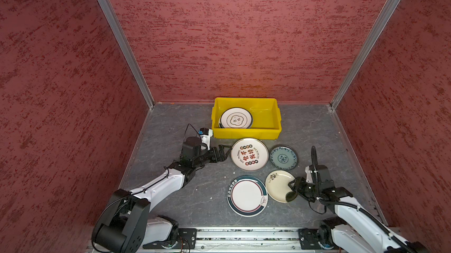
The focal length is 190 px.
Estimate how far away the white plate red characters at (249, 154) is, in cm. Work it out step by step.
Endpoints: (249, 137), (249, 171)
Actual span ≈ 18.5 cm
Apparent span = 171 - 137 = 34 px
Depth = focal length × actual span / apparent span = 190 × 18.5 / 34 = 103.4 cm
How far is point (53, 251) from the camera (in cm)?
59.3
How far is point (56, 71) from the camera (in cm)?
60.5
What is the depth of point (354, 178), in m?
0.940
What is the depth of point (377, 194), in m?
0.911
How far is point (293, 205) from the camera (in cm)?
84.5
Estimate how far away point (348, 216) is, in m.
0.558
